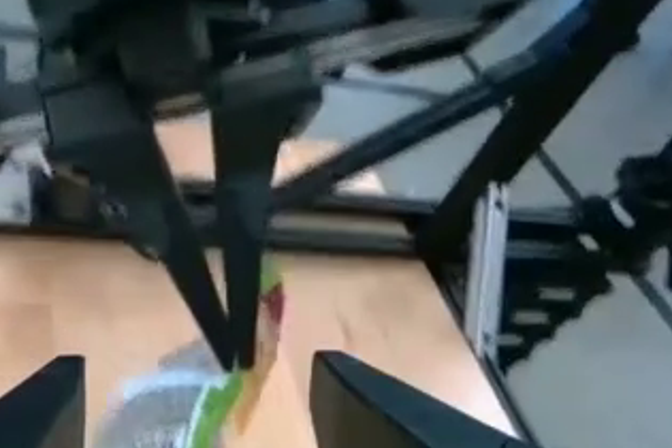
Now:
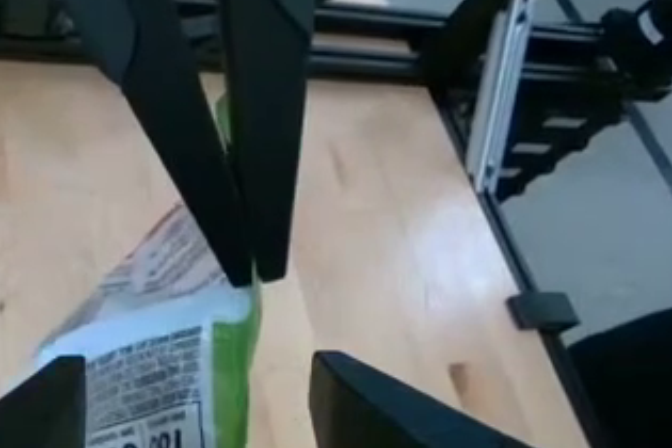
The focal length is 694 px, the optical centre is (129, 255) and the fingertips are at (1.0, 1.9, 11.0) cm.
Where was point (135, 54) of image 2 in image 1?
[174, 253]
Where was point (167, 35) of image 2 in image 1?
[182, 223]
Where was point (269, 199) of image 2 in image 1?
[245, 311]
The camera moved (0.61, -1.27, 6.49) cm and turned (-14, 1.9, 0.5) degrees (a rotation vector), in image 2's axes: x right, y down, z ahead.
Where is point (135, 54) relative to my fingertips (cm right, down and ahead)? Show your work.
Match in image 1: (174, 253)
Lens distortion: small
Corrected for the turn = (174, 253) rotated by (14, -1.9, -0.5) degrees = (151, 80)
Shift in y = 80 - 54 = 26 px
Pixels from centre = 80 - 255 = -175 px
Depth = (focal length · move down - pixels from centre · move ahead) / shift = (694 · (-1.27) - (-175) · 6.49) / 26 = (-881.38 - (-1135.75)) / 26 = 254.37 / 26 = 9.8 cm
Right of the camera = (x - centre x) · depth / focal length = (135 - 129) · 9.8 / 694 = 0.1 cm
Down from the camera = (y - centre y) · depth / focal length = (54 - 255) · 9.8 / 694 = -2.8 cm
From the fingertips = (right, down, depth) - fingertips = (0.1, -2.8, 9.8) - (1.0, 1.9, 11.0) = (-0.9, -4.7, -1.2) cm
If I closed now, would that point be between the fingertips? no
